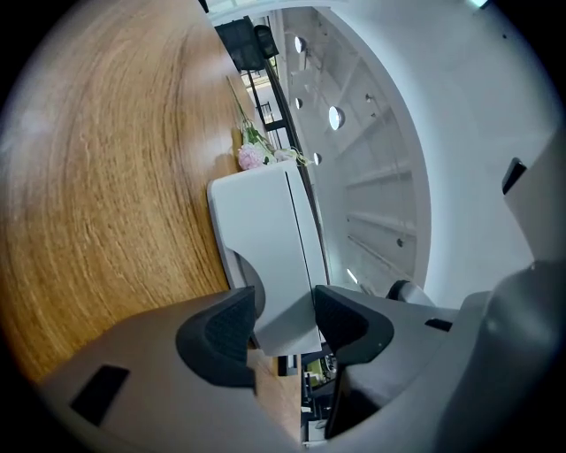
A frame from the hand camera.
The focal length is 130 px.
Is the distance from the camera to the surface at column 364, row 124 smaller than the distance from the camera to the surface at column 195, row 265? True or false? False
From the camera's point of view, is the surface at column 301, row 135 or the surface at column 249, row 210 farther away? surface at column 301, row 135
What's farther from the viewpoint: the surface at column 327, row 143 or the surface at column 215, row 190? surface at column 327, row 143
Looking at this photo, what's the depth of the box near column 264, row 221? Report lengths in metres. 0.10
